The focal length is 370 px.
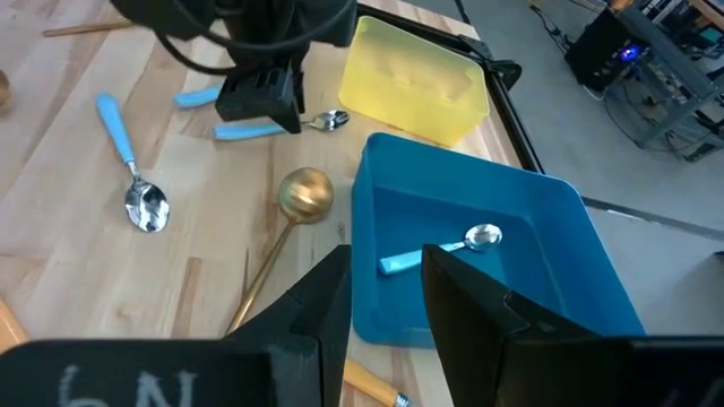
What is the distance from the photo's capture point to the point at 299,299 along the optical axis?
72 millimetres

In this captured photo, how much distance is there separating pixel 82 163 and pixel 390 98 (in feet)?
1.036

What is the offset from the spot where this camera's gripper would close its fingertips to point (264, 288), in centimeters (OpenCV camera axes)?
(-8.7, 5.3, 18.4)

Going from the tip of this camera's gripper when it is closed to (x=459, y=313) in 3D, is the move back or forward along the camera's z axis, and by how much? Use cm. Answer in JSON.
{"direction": "back", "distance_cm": 3.0}

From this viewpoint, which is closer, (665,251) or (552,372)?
(552,372)

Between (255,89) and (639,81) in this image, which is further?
(639,81)

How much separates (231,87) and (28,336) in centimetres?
20.5

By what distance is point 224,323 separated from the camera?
26.6cm

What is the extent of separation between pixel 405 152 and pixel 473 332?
0.304 metres

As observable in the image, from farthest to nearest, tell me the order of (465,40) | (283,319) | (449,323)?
(465,40) → (449,323) → (283,319)

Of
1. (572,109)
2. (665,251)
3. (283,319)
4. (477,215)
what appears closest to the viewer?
(283,319)

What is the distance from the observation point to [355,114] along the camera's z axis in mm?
463

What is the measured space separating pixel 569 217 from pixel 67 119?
1.669 feet

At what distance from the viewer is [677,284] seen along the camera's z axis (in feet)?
6.248

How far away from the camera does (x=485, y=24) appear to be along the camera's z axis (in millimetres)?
3222

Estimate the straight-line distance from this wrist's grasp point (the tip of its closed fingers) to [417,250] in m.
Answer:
0.257

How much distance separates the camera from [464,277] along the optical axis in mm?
83

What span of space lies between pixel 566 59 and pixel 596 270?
368.9 cm

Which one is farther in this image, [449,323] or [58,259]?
[58,259]

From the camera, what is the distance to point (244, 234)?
1.032 feet

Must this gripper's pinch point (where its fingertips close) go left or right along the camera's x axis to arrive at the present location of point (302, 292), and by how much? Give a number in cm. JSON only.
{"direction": "left", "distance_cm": 2.2}

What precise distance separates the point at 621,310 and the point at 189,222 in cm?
39.2

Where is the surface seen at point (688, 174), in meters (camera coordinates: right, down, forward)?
(2.487, -0.180, 2.757)

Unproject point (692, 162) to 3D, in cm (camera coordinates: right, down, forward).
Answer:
(266.0, -29.0, 290.9)

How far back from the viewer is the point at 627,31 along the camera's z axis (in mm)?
2835

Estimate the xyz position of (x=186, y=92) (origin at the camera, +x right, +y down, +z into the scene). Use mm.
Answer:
(-184, -113, 387)

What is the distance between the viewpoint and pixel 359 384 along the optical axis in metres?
0.267
